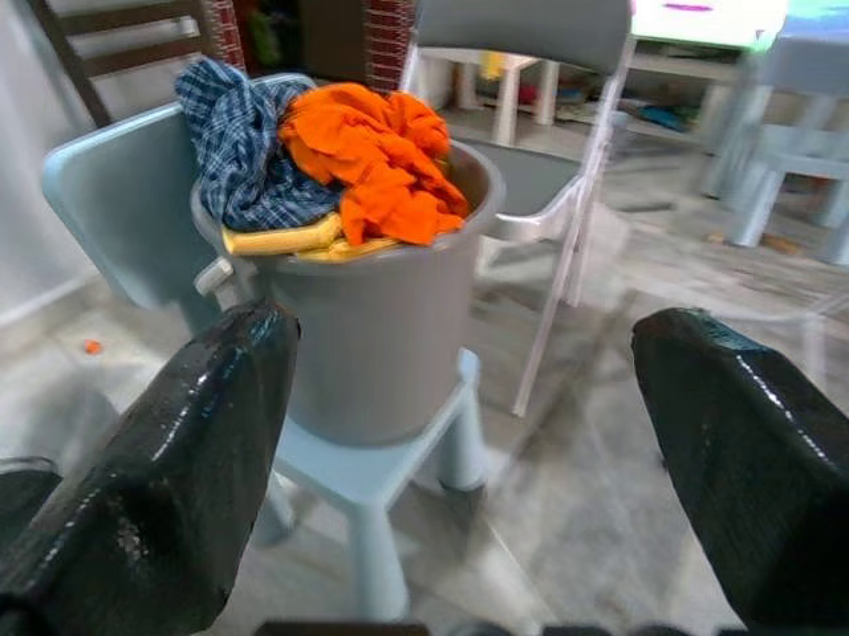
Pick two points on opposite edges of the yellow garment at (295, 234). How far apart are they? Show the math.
True span ~ 10.0 cm
Edge pixels: (225, 245), (342, 228)
Span in the image = sqrt((342 - 225)**2 + (245 - 228)**2) = 118 px
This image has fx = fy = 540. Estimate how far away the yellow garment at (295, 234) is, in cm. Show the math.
Depth = focal length * true span / span in the image = 540 * 10.0 / 118 = 45.8 cm
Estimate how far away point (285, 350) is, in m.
0.091
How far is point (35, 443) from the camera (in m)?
1.068
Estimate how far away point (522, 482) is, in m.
1.008
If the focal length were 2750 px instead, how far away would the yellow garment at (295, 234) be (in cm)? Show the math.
Depth = focal length * true span / span in the image = 2750 * 10.0 / 118 = 233.1 cm
